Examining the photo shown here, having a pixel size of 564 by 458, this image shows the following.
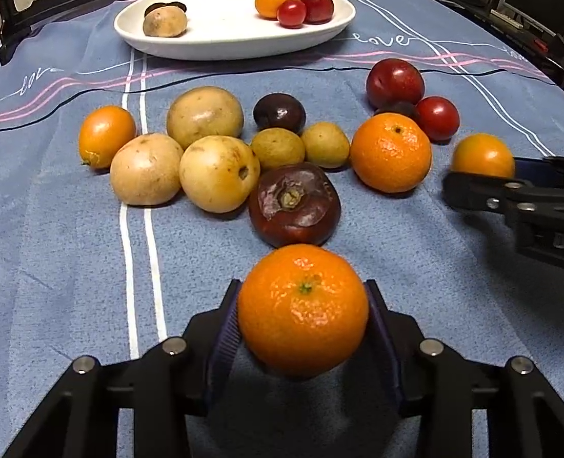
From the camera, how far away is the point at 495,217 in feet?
0.515

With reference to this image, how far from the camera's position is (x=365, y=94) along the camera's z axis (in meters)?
0.221

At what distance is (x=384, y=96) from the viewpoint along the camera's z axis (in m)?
0.194

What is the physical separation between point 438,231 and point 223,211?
0.359ft

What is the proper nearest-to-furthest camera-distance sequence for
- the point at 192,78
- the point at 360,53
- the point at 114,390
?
the point at 114,390, the point at 192,78, the point at 360,53

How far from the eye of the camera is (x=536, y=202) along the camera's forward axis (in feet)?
0.300

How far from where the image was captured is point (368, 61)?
251 mm

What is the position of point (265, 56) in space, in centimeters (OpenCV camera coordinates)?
(-1.5, -13.8, 22.6)

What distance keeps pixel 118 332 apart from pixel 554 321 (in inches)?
8.49

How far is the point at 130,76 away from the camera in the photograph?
0.223 meters

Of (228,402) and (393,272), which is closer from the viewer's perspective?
(228,402)

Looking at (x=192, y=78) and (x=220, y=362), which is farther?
(x=192, y=78)

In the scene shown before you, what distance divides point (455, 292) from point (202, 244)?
4.75 inches

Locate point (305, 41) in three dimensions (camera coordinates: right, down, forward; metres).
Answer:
(0.018, -0.150, 0.221)

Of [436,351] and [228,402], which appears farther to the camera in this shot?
[228,402]

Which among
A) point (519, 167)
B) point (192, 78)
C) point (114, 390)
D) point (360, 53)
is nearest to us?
point (114, 390)

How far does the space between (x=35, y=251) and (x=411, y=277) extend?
19.3 cm

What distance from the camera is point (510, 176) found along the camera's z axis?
0.452 ft

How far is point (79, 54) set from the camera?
25.9 cm

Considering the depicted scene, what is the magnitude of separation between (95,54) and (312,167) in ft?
0.944

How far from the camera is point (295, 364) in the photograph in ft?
0.306

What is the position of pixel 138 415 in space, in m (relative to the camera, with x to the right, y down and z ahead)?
(-0.031, 0.040, 0.054)
